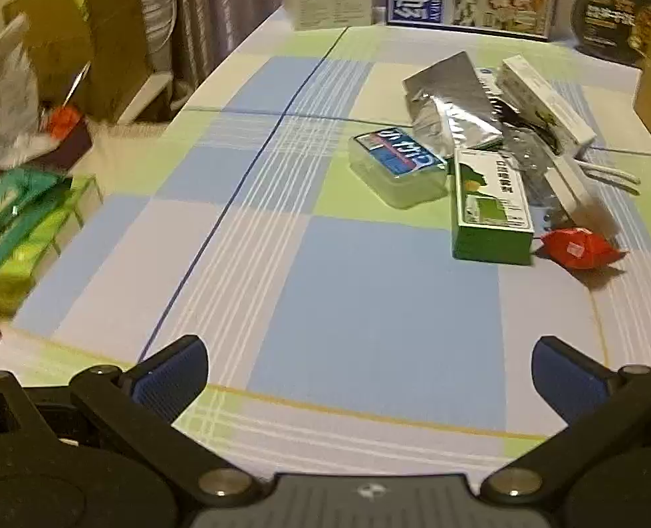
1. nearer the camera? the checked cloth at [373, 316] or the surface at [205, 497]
That would be the surface at [205, 497].
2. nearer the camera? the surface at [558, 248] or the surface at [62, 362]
That would be the surface at [62, 362].
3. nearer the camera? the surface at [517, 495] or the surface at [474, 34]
That would be the surface at [517, 495].
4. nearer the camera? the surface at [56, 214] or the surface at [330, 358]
That would be the surface at [330, 358].
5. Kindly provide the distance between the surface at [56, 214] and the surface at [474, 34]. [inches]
Straight line: 29 in.
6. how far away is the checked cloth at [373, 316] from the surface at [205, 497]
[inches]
Around 10 in, point to point.
